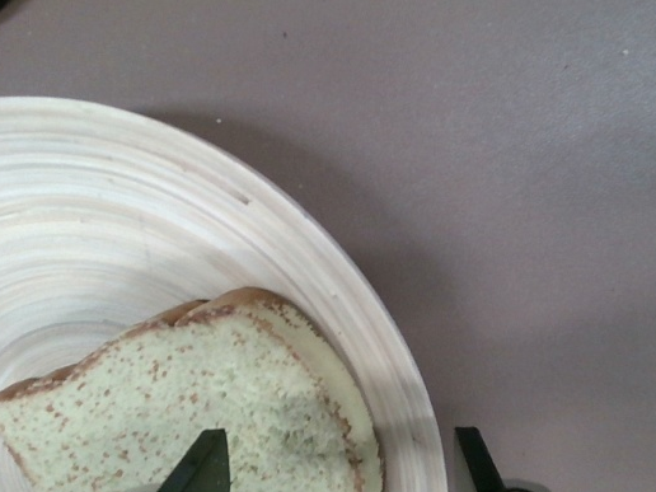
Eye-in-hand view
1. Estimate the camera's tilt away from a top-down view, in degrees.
12°
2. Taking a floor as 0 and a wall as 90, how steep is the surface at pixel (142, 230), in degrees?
21°
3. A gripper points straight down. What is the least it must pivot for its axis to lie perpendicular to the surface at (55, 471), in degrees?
3°
